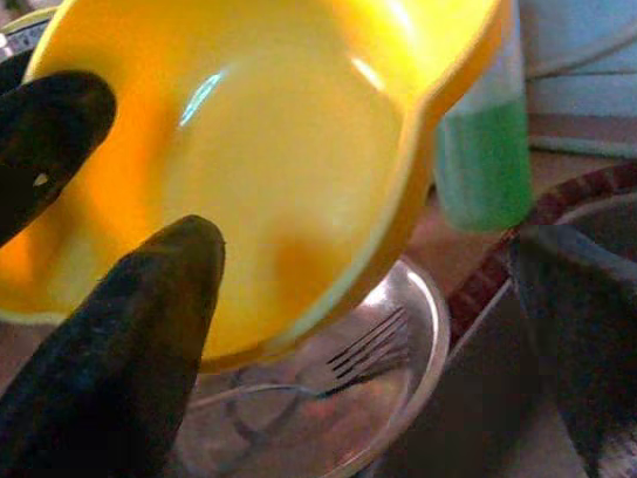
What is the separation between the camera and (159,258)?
77 mm

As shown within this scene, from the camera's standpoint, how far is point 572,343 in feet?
0.253

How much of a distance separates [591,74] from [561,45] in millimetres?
34

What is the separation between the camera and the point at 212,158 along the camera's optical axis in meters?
0.156

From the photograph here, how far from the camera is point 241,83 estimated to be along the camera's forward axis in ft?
0.504

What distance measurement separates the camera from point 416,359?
21.6 centimetres

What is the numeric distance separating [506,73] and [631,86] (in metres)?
0.175

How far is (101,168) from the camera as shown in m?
0.150

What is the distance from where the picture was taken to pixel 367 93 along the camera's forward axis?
138 millimetres

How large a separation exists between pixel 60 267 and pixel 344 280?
97mm

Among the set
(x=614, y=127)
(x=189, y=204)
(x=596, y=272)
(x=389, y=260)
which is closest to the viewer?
(x=596, y=272)

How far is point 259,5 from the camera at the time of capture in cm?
14.1

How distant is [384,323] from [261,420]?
0.078 metres

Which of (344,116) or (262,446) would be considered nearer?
(344,116)

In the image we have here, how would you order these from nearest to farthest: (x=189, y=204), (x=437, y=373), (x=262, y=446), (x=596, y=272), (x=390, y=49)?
(x=596, y=272), (x=390, y=49), (x=189, y=204), (x=437, y=373), (x=262, y=446)

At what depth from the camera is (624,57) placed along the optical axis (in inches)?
13.71

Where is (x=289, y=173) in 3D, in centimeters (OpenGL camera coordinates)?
(-0.9, 2.0, -14.6)

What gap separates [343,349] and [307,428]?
0.046 m

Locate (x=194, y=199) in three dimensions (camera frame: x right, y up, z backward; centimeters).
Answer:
(-4.1, 1.3, -15.6)

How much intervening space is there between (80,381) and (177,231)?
3.9 centimetres

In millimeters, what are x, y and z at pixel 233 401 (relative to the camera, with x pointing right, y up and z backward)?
(-44, -85, -252)

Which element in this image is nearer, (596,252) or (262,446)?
(596,252)

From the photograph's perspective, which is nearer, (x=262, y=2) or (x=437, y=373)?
(x=262, y=2)
